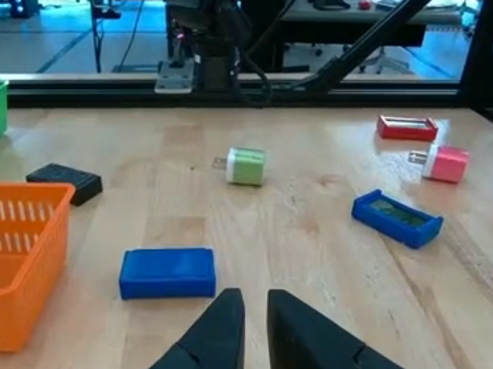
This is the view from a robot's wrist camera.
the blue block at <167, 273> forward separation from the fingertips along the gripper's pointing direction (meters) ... 0.16
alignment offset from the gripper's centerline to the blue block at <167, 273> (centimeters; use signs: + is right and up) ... [-4, -7]
